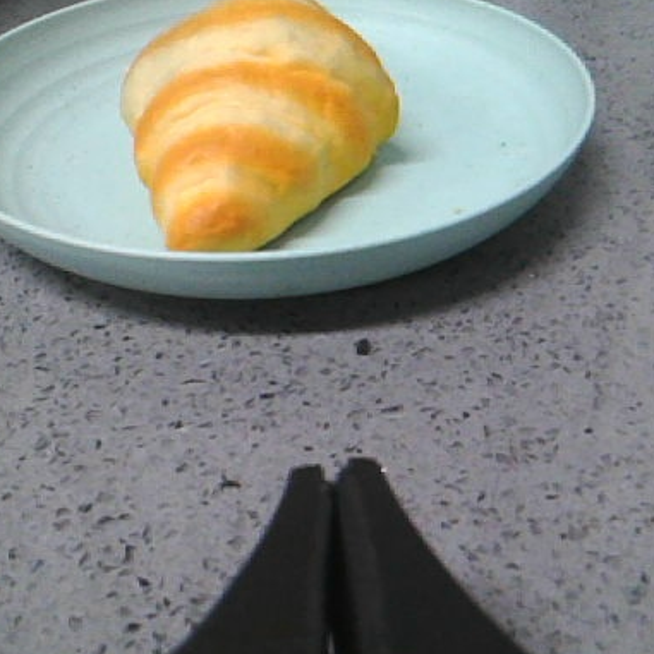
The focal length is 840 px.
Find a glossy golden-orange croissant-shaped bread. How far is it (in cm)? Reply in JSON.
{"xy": [260, 102], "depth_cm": 22.7}
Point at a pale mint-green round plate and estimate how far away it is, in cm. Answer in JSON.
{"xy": [28, 136], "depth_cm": 28.2}
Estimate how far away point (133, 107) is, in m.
0.249
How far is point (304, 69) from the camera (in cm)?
23.6
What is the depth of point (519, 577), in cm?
15.5
